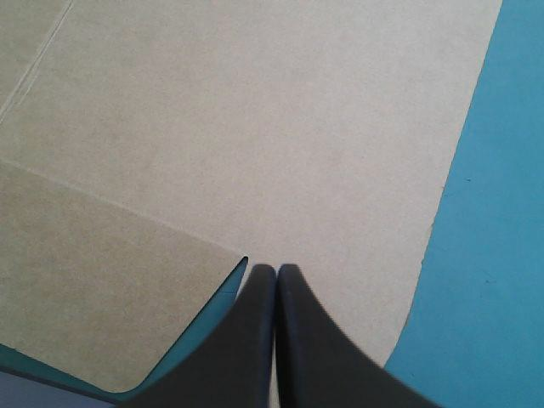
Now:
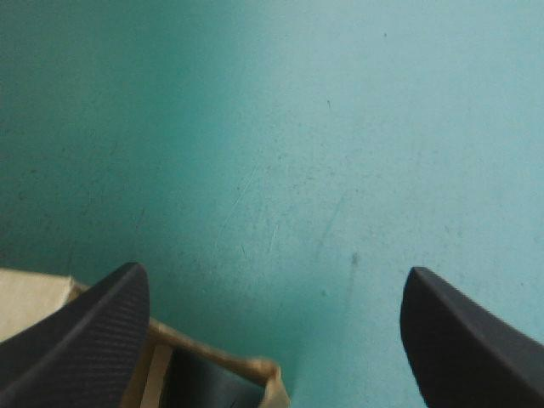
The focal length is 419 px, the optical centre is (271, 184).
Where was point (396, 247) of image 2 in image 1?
out of view
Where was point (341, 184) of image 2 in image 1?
out of view
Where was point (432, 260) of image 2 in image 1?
out of view
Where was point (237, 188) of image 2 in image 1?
out of view
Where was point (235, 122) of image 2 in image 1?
out of view
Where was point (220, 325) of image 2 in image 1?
out of view
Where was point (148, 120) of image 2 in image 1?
out of view
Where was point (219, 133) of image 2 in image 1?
out of view
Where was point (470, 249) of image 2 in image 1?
out of view
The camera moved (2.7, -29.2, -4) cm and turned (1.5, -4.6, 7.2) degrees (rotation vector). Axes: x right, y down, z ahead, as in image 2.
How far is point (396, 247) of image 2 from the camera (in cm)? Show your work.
Match in image 1: out of view, so can't triangulate
Depth by eye ≈ 36.0 cm
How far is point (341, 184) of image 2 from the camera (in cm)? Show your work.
Match in image 1: out of view, so can't triangulate
Depth by eye ≈ 37.8 cm
